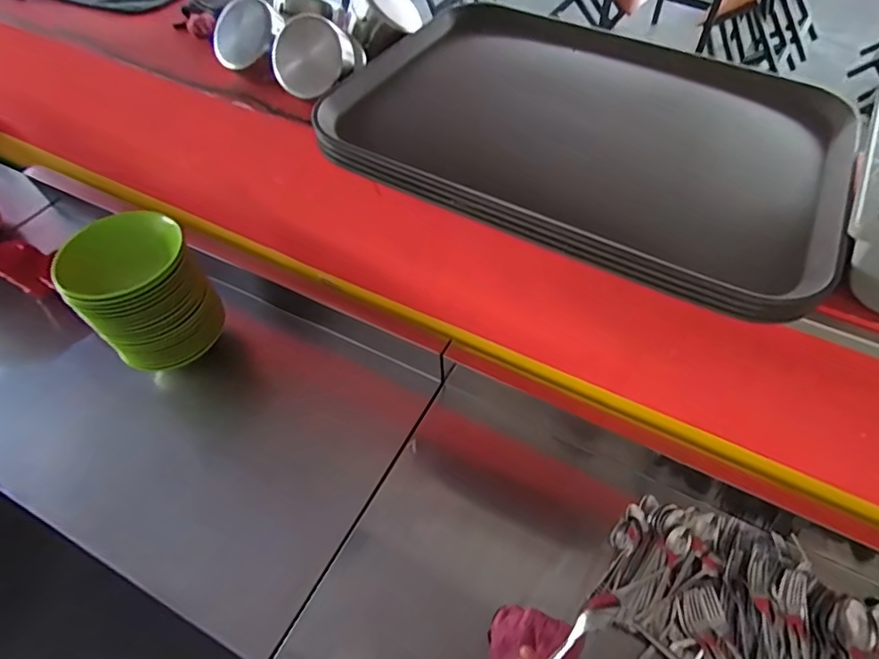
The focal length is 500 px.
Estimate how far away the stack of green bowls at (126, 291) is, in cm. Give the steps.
Opposite edges: (87, 224), (206, 352)
Real span: about 27.9 cm
Span in the image = sqrt((206 - 87)^2 + (352 - 224)^2) = 175 px
Distance from the camera = focal length * real span / span in the image = 500 * 27.9 / 175 = 79.7 cm
